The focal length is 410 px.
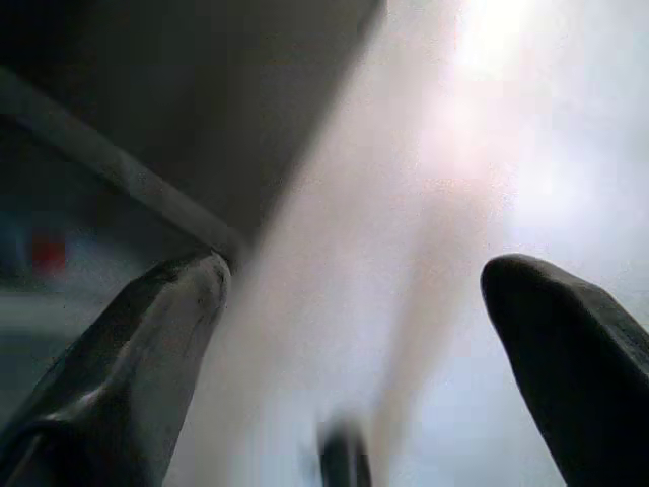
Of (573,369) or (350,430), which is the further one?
(350,430)

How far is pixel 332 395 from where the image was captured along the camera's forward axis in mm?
620

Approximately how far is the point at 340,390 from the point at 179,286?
0.586 metres

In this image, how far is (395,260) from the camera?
0.641m

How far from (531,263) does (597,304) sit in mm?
19

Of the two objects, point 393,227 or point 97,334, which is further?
point 393,227

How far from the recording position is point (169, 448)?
2.79 inches

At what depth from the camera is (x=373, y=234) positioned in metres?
0.658

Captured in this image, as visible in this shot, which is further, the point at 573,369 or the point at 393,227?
the point at 393,227

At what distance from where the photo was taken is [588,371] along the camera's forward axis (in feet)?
0.218

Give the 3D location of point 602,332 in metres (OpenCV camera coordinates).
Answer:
(0.044, 0.015, 0.065)

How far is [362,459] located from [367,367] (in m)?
0.127

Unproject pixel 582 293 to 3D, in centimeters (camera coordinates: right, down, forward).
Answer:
(4.6, 1.0, 7.3)

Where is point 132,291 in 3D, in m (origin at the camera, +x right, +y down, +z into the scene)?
(-0.035, 0.009, 0.073)

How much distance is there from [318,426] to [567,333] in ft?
1.994

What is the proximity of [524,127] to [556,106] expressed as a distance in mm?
65

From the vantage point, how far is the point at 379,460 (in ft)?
1.924

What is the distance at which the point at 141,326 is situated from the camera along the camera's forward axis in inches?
2.56

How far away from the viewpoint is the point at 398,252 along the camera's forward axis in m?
0.644

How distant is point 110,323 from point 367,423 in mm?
602

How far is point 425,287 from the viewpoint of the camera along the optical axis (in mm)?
622
